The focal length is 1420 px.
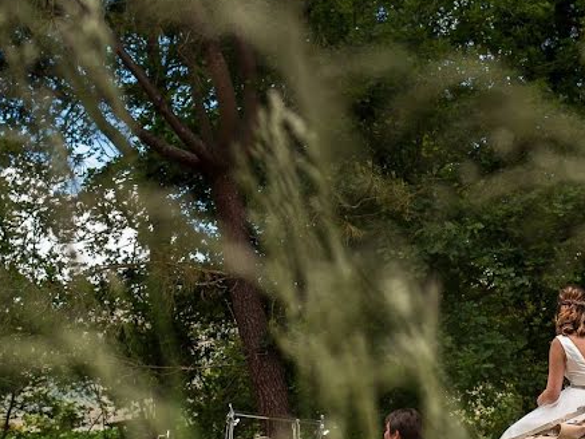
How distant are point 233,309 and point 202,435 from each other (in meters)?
1.51

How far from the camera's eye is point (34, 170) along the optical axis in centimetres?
1555

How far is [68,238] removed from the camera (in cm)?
1432

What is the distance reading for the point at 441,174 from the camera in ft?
48.0

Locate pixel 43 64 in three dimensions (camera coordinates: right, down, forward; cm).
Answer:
(-278, -173, 1590)

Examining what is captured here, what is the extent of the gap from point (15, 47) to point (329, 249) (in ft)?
13.9

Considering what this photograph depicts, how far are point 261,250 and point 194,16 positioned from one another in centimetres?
264

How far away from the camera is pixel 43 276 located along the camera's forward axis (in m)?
14.9

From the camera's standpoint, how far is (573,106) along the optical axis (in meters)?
15.3

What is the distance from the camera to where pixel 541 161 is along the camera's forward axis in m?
14.3

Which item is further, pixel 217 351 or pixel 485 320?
pixel 217 351

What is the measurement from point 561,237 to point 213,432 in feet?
14.7

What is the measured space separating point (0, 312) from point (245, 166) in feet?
10.2

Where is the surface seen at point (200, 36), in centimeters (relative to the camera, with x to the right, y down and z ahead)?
(-96, -191, 1481)

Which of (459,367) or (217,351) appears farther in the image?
(217,351)

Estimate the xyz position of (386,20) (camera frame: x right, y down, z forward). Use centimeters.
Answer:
(102, -217, 1547)

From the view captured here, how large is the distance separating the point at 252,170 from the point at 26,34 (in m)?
2.85

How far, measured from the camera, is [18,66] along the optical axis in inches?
613

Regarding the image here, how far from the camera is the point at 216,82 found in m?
15.4

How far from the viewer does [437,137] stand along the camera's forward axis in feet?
49.0
